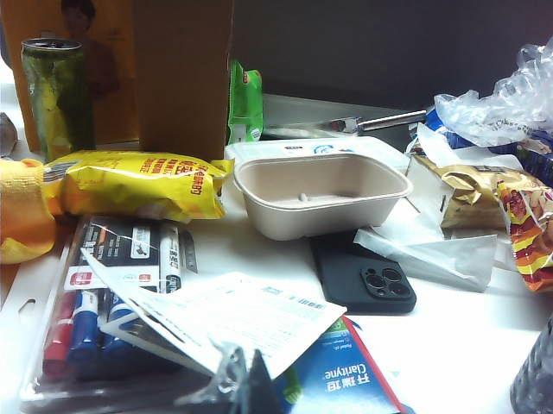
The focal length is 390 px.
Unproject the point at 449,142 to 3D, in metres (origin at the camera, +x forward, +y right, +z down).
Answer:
(0.536, 0.225, -0.089)

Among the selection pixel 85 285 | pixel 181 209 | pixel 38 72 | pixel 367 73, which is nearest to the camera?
pixel 85 285

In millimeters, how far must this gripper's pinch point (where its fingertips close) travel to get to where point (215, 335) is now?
156

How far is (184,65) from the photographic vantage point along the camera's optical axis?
1.266 ft

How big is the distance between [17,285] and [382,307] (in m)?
0.292

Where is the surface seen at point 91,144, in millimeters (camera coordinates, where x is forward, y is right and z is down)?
(455, -223, -74)

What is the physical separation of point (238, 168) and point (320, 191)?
0.116 meters

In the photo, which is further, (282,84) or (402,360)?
(282,84)

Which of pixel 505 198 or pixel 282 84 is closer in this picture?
pixel 505 198

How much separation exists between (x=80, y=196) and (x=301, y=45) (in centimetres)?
44.8

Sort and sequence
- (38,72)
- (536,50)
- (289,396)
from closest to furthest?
(289,396)
(38,72)
(536,50)

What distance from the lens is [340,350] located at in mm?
255

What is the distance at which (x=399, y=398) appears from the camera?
0.776 ft

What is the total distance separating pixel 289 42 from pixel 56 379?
571 millimetres

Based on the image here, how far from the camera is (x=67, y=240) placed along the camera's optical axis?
1.163 feet

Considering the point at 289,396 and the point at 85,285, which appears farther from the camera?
the point at 85,285

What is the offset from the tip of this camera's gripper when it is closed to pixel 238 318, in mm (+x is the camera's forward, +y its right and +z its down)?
(171, -21, 37)

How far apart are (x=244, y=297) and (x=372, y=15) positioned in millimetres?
528

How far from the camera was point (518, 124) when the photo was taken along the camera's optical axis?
0.510 meters

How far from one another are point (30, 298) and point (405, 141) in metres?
0.564

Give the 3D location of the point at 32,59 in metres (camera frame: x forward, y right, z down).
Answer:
(0.381, -0.244, -0.144)

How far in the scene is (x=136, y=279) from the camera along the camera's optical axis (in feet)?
0.935

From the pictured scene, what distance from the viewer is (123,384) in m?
0.238

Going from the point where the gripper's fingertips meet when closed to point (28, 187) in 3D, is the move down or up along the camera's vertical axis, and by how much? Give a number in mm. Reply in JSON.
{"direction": "up", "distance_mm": 54}

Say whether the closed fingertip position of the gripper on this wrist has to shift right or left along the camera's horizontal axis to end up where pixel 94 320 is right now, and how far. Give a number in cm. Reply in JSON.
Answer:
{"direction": "left", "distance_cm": 10.8}

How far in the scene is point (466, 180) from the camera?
444 millimetres

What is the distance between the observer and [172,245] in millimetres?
328
